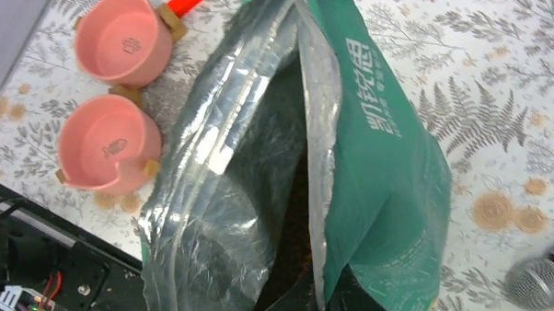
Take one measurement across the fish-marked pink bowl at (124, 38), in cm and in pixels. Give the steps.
True span ≈ 13.4 cm
Edges: (87, 13), (162, 71)
Span in the image = √((162 − 87)² + (71 − 13)²) = 95 px
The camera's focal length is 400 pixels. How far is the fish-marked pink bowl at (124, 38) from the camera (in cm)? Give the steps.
Depth = focal length × true span / span in the image = 400 × 13.4 / 95 = 56.4 cm
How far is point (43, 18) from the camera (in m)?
0.632
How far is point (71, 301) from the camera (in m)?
0.520
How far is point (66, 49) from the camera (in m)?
0.609
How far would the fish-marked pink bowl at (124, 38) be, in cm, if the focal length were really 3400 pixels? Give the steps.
Depth = focal length × true span / span in the image = 3400 × 13.4 / 95 = 479.6 cm
